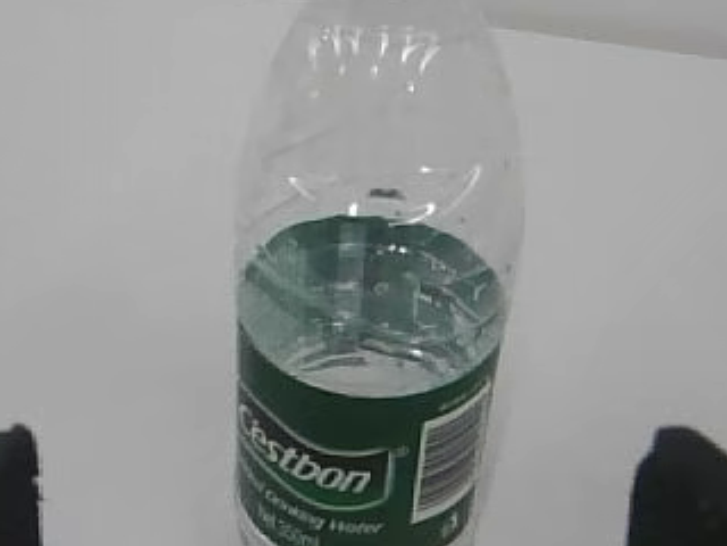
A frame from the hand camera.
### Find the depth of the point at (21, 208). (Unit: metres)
That's 0.414 metres.

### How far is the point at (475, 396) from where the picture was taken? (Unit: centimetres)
Roughly 22.7 centimetres from the viewpoint.

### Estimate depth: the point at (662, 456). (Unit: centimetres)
About 11.0 centimetres.

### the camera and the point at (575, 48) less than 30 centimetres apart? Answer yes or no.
No.

